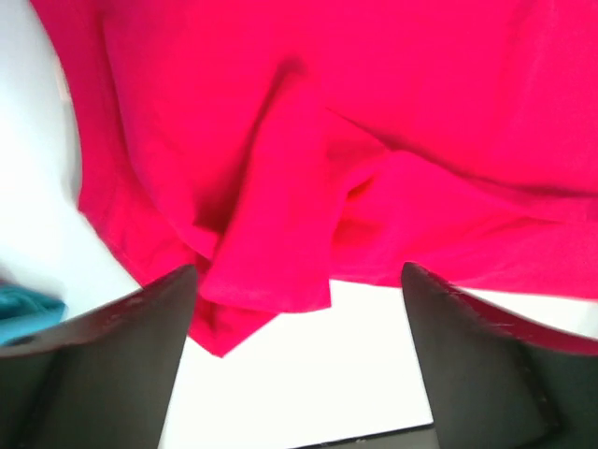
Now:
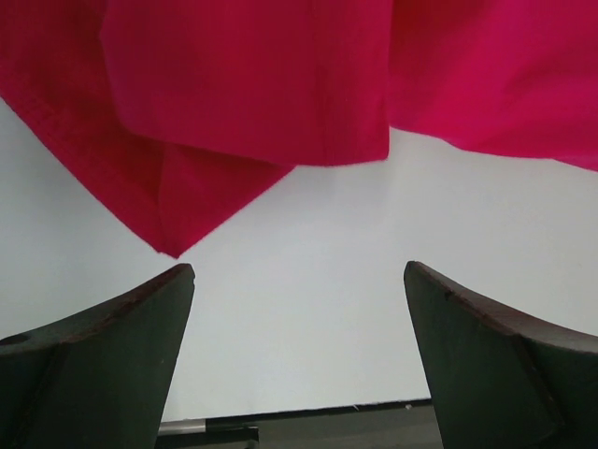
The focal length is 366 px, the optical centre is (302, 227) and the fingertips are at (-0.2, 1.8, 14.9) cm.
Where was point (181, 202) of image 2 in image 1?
[226, 331]
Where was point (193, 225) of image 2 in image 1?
[232, 343]
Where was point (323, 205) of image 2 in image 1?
[298, 325]
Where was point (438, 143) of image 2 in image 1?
[362, 285]
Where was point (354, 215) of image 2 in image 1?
[316, 328]
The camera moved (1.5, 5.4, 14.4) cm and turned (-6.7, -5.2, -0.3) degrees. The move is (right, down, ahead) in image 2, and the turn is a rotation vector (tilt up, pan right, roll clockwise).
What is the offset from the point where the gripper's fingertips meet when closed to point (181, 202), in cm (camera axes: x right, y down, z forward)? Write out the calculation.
Same point in image 1: (226, 331)
Lens distortion: small
Without the rotation = (226, 331) rotated by (6.7, 5.2, 0.3) degrees = (261, 285)
Disparity in y = 285 - 202 = 83 px
Pixels from centre = 285 - 227 = 58 px
Depth = (focal length * move down - pixels from centre * move ahead) / disparity = (366 * 5.4 - 58 * 14.4) / 83 = (1976.4 - 835.2) / 83 = 1141.2 / 83 = 13.7 cm
Right of the camera = (x - centre x) * depth / focal length = (181 - 302) * 13.7 / 366 = -4.5 cm
Down from the camera = (y - centre y) * depth / focal length = (202 - 227) * 13.7 / 366 = -0.9 cm
Offset = (right, down, depth) - fingertips = (-4.5, -0.9, 13.7) - (-0.2, 1.8, 14.9) = (-4.3, -2.7, -1.2) cm
Would closing now pinch that exact spot? no
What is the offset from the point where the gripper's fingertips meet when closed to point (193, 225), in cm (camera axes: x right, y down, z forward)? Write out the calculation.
Same point in image 1: (232, 343)
Lens distortion: small
Without the rotation = (232, 343) rotated by (6.7, 5.2, 0.3) degrees = (267, 296)
Disparity in x = 267 - 193 = 74 px
Pixels from centre = 267 - 302 = -35 px
Depth = (focal length * move right - pixels from centre * move ahead) / disparity = (366 * 1.5 - (-35) * 14.4) / 74 = (549 - (-504)) / 74 = 1053 / 74 = 14.2 cm
Right of the camera = (x - centre x) * depth / focal length = (193 - 302) * 14.2 / 366 = -4.2 cm
Down from the camera = (y - centre y) * depth / focal length = (225 - 227) * 14.2 / 366 = -0.1 cm
Offset = (right, down, depth) - fingertips = (-4.2, -0.1, 14.2) - (-0.2, 1.8, 14.9) = (-4.0, -1.9, -0.7) cm
Would closing now pinch that exact spot? maybe
